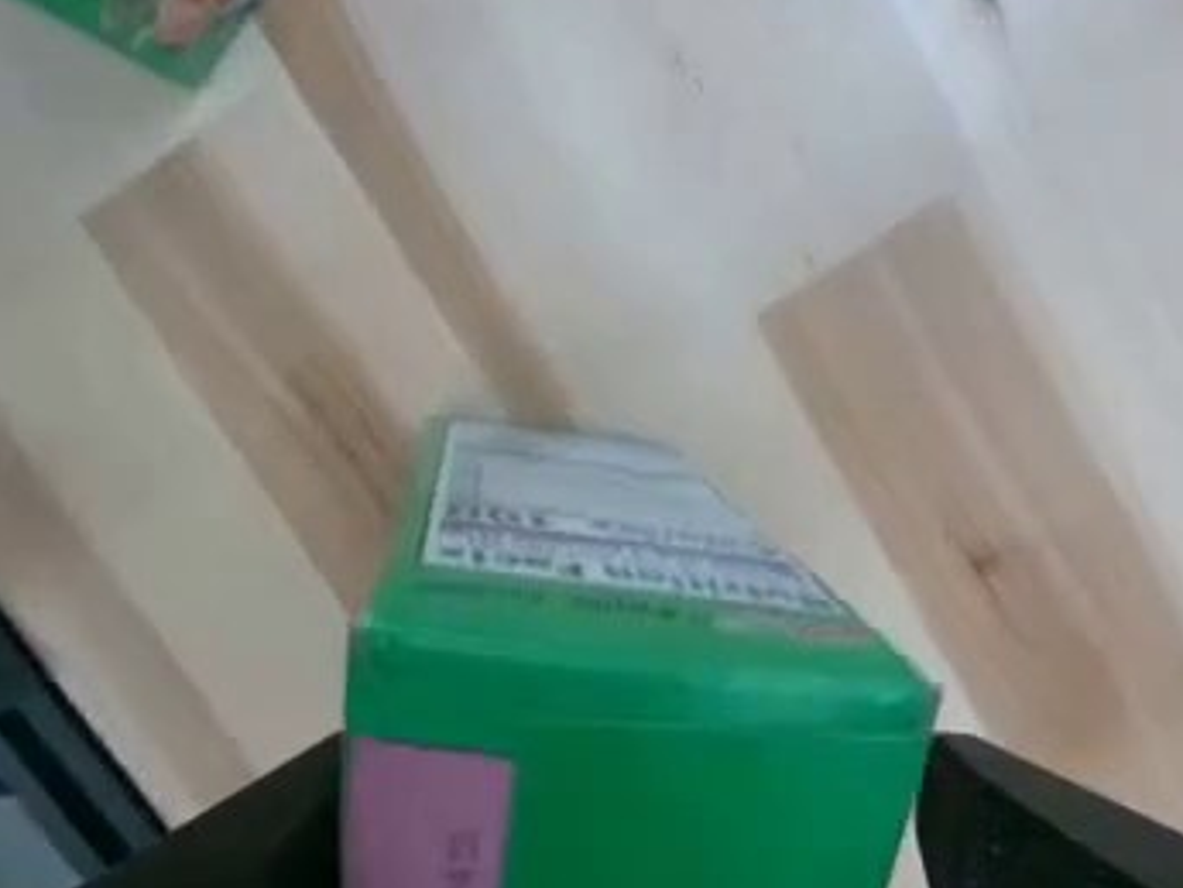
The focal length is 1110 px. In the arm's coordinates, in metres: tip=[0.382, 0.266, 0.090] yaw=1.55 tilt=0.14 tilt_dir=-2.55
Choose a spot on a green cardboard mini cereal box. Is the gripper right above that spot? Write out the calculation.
Green cardboard mini cereal box: at (625, 862)
Spot straight below the gripper: (658, 782)
Gap right in the image ≈ -0.003 m
Gap up in the image ≈ 0.008 m (as if seen from straight overhead; perspective puts the point's pixel below the landing spot)
Image right, in the arm's axes = (cos(yaw), sin(yaw)) = (cos(1.55), sin(1.55)) = (0.021, 1.000)
Image up, in the arm's axes = (-sin(yaw), cos(yaw)) = (-1.000, 0.021)
Move = gap right · image right + gap up · image up = -0.003 · (0.021, 1.000) + 0.008 · (-1.000, 0.021) = (-0.008, -0.003) m
Goal = tip + move = (0.382, 0.266) + (-0.008, -0.003) = (0.374, 0.263) m
Length of the move = √((-0.008)² + (-0.003)²) = 0.009 m
Lined up (within 0.02 m)? 0.009 < 0.02, so yes
